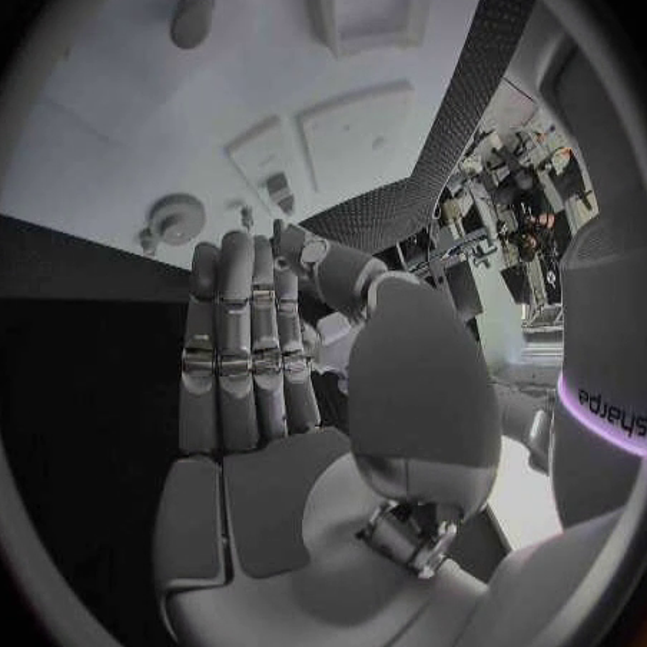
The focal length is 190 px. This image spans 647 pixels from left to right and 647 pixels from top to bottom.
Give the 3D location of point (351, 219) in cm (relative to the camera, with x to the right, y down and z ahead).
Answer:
(5.7, -16.9, 36.9)

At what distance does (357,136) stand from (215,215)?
0.582 feet

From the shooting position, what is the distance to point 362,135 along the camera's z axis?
168 millimetres

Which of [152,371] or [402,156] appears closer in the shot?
[402,156]

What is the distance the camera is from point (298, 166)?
18.3cm

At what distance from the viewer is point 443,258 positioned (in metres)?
1.187

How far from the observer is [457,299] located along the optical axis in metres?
1.135

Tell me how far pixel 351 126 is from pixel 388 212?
276mm

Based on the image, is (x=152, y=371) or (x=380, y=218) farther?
(x=380, y=218)

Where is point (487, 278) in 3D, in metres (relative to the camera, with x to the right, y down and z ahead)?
(2.625, -0.564, 2.406)

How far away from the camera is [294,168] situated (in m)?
0.183

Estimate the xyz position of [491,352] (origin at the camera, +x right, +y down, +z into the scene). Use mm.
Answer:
(3167, 458, 2816)

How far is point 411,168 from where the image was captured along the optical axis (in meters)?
0.255

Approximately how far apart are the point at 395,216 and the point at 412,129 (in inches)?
10.61

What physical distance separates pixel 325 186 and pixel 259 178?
9.6cm

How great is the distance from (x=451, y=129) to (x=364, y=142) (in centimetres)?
14.9

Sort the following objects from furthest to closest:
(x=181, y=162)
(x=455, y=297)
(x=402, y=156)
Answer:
1. (x=455, y=297)
2. (x=402, y=156)
3. (x=181, y=162)

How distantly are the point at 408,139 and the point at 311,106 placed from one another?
0.143m

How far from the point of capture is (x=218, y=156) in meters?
0.131

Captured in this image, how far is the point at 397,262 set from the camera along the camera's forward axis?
4.023 feet

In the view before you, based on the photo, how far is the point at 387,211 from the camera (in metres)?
0.387

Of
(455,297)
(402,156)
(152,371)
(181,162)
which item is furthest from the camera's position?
(455,297)

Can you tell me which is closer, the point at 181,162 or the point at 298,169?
the point at 181,162
